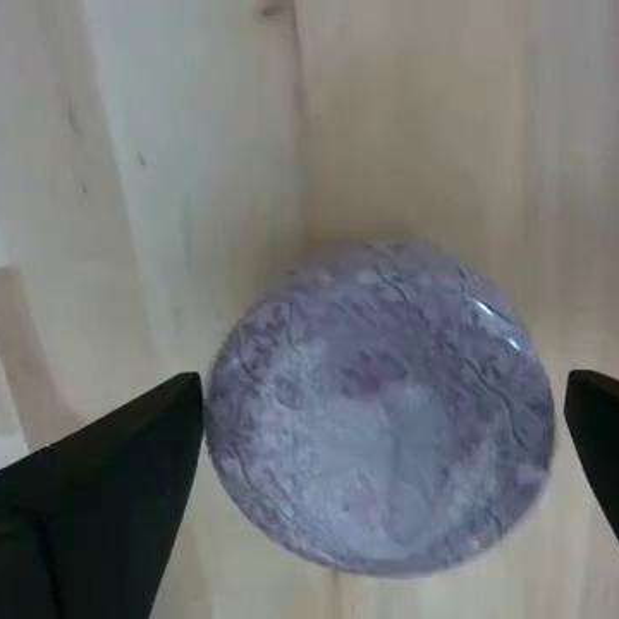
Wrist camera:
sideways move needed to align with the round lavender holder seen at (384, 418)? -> The TCP must translate sideways to align with the round lavender holder seen at (384, 418), by 0.004 m to the left.
